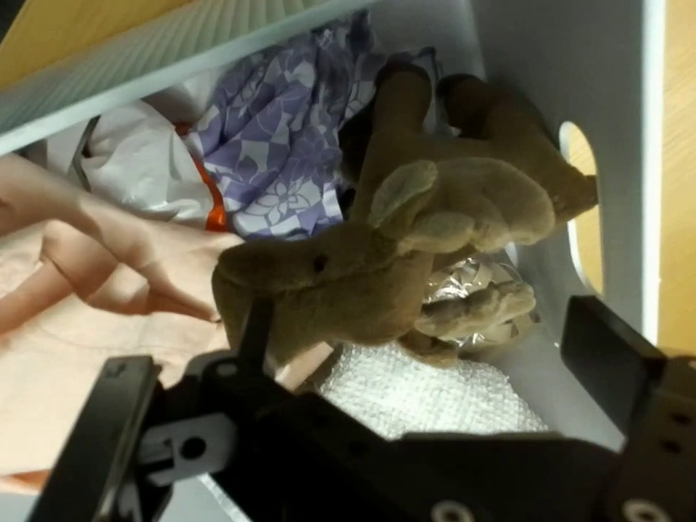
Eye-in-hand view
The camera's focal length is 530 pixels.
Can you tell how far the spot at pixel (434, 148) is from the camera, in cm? roughly 22.0 cm
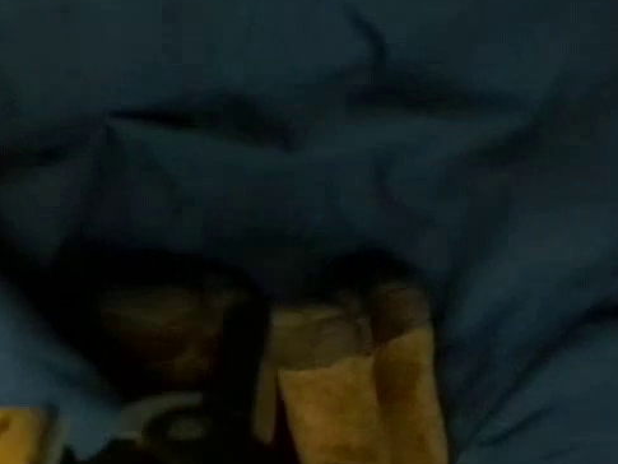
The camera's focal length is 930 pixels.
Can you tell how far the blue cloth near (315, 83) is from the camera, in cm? roughly 26.2 cm
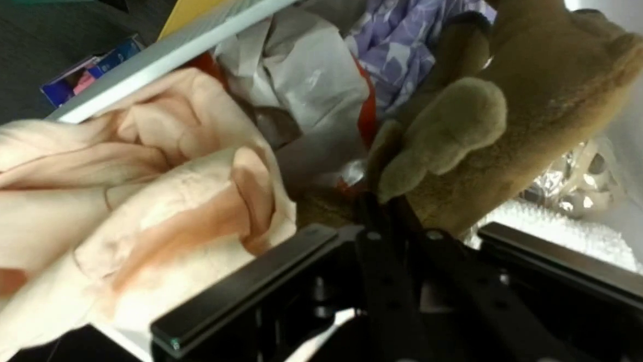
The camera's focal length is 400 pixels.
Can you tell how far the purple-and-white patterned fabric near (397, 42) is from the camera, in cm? roughly 23.5 cm
